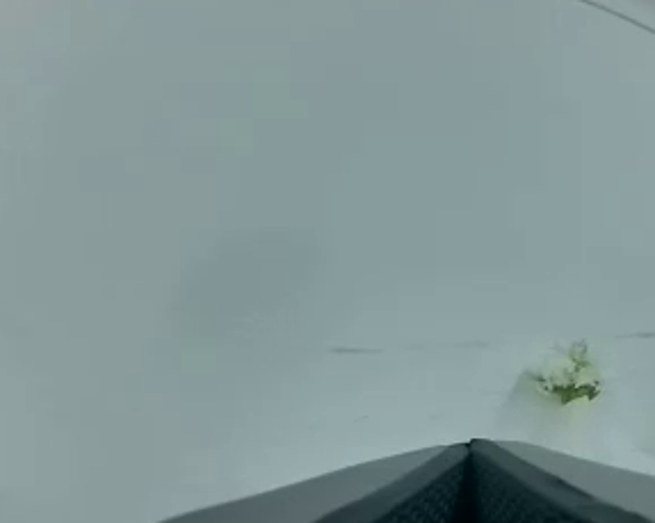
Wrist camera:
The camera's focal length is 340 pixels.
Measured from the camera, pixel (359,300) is 688 millimeters away.
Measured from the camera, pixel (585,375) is 502 millimeters away.
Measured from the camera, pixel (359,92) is 767 millimeters away.
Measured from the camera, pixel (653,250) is 632 millimeters away.
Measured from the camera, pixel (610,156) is 688 millimeters away.
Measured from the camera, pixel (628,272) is 632 millimeters away.
